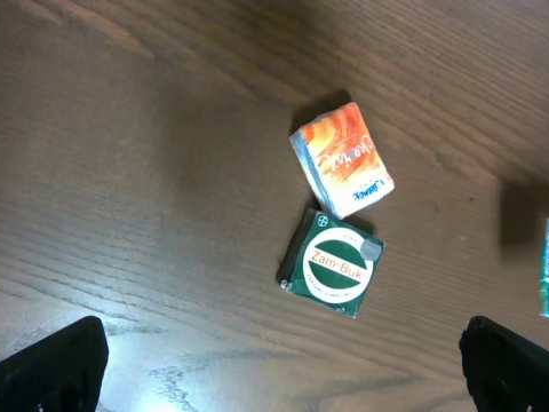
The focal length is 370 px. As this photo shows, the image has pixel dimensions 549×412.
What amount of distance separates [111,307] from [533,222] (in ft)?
1.245

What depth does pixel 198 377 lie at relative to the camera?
267 mm

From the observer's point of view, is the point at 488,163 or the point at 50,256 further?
the point at 488,163

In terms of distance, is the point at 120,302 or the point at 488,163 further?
the point at 488,163

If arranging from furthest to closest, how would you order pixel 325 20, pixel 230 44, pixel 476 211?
1. pixel 476 211
2. pixel 325 20
3. pixel 230 44

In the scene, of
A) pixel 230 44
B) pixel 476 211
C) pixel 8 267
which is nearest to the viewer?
pixel 8 267

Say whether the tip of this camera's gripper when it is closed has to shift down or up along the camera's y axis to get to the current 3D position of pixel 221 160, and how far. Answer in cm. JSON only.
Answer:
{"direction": "up", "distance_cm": 6.7}

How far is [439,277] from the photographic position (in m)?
0.324

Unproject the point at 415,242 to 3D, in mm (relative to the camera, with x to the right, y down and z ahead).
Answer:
(121, 31, 317)

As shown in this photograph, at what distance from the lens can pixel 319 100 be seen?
11.50 inches

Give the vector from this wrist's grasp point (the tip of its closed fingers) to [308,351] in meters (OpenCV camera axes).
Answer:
(0.026, 0.081, 0.195)

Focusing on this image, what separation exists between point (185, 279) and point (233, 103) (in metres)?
0.132

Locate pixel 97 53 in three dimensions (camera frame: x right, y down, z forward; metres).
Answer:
(-0.118, -0.102, 0.248)

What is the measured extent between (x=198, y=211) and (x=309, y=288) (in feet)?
0.317

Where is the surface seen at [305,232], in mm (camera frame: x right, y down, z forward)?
(23, 19, 268)

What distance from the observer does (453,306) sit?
1.077 ft

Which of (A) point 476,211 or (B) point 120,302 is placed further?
(A) point 476,211

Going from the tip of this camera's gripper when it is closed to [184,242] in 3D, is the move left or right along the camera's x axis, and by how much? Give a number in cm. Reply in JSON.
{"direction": "left", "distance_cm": 6.4}

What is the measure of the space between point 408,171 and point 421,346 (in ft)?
0.499

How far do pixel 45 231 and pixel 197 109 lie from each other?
0.423ft

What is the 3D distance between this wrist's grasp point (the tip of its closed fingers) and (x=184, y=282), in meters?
0.182

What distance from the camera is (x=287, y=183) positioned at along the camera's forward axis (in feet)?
0.936

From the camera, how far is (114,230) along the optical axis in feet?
0.826

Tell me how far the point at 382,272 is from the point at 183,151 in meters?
0.186

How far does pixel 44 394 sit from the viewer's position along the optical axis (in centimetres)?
7.3

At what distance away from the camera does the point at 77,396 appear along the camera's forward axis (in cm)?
8.4

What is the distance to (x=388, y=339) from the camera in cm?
31.0
